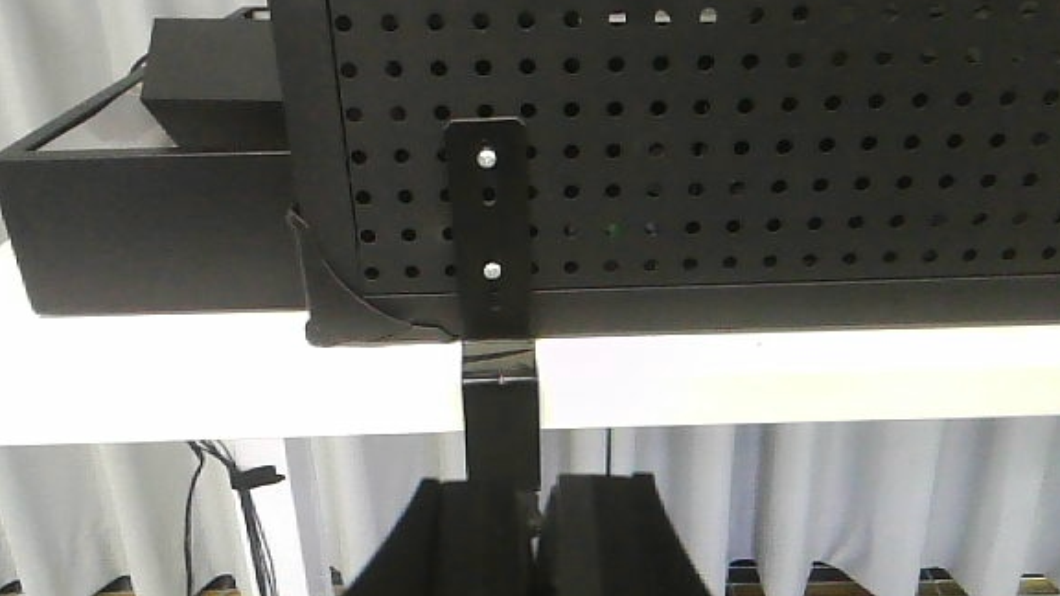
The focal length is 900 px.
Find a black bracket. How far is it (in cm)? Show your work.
Location: (484, 149)
Opposite edges: (461, 308), (531, 304)
Apparent span = √((531 − 461)² + (308 − 304)²) = 70 px
Physical span ≈ 2.8 cm
Distance from the camera = focal length × physical span / apparent span = 900 × 2.8 / 70 = 36.0 cm
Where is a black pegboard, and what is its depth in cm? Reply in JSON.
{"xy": [762, 94], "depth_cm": 33.0}
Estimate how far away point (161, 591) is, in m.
1.324
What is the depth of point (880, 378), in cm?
36.2
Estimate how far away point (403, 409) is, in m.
0.360
